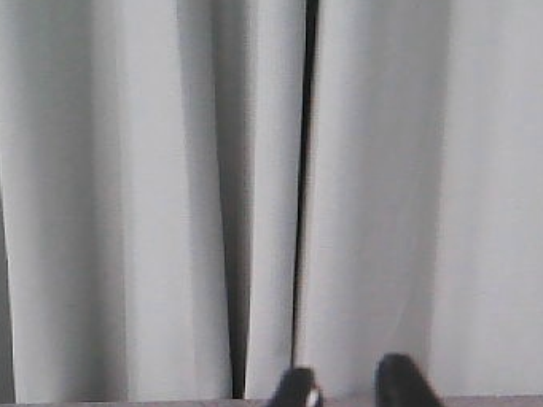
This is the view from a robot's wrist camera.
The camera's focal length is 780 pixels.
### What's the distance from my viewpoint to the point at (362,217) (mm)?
Around 649 millimeters.

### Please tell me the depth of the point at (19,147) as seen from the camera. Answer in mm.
Around 658 millimeters.

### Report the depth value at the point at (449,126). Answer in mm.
Around 667 millimeters.

